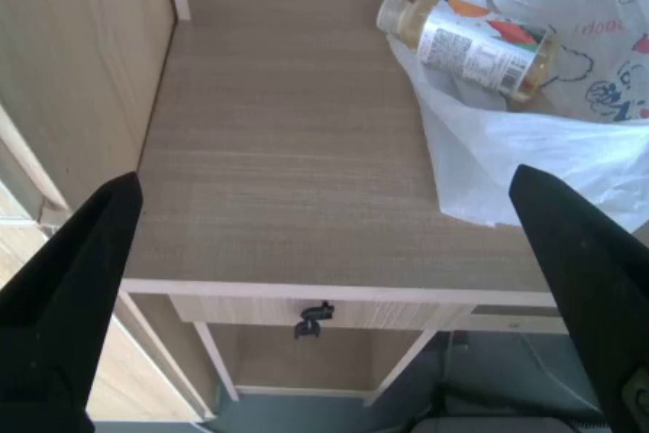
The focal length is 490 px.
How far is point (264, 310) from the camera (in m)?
0.456
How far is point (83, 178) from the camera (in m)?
0.321
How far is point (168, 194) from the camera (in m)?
0.417
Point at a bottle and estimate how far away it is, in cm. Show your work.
Pixel: (497, 51)
Edge pixels: (382, 3), (548, 72)
Apparent size = sqrt((548 - 382)**2 + (72 - 3)**2) = 180 px
Physical size ~ 17.1 cm
Depth = focal length * physical size / apparent size = 490 * 17.1 / 180 = 46.5 cm
